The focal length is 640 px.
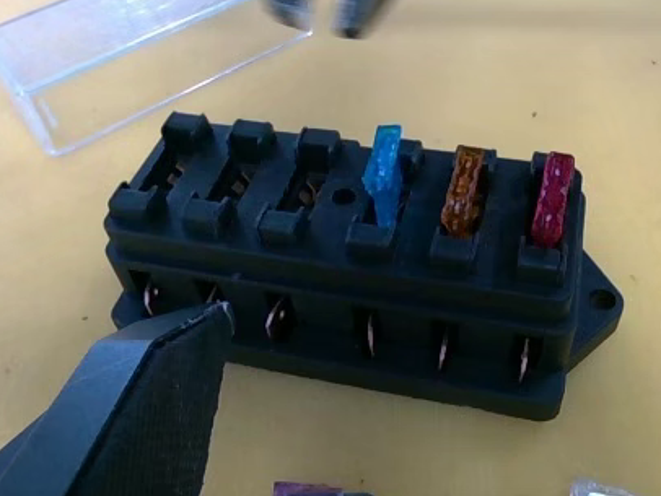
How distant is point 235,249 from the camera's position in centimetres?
13.1

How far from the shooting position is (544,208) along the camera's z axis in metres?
0.121

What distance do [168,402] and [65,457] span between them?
17 millimetres

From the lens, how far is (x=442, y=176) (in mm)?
138

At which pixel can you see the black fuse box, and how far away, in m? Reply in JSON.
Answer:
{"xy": [354, 275], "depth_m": 0.125}

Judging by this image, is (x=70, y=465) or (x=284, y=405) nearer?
(x=70, y=465)

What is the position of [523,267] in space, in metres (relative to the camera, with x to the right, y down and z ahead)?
(0.035, 0.004, 0.115)

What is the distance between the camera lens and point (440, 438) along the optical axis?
0.132 metres

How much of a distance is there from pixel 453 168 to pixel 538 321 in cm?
3.7

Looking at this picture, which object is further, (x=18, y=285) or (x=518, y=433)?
(x=18, y=285)

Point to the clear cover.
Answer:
[127,38]

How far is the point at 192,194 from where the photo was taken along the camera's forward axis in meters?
0.141

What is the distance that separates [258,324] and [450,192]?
50 millimetres

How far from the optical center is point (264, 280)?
0.133 m

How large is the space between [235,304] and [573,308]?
0.070 metres

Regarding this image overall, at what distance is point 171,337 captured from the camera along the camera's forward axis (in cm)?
8.3

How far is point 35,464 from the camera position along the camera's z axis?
6.2cm

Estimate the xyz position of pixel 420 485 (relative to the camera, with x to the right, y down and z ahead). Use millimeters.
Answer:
(18, 48, 125)

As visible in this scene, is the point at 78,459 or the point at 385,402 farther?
the point at 385,402
